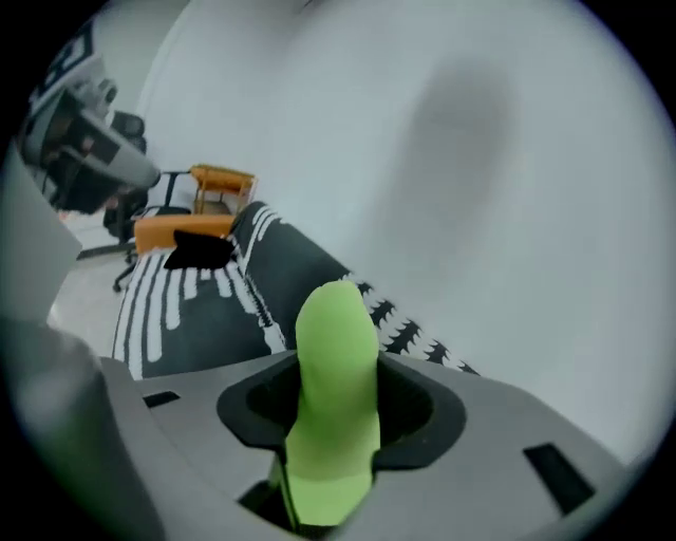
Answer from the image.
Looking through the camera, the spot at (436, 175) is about 9.7 inches away.
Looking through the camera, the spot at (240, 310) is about 19.3 inches away.
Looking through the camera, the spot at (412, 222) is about 11.5 inches away.
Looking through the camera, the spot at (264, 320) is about 19.7 inches away.
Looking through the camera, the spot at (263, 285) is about 21.9 inches away.
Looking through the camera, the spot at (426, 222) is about 10.8 inches away.
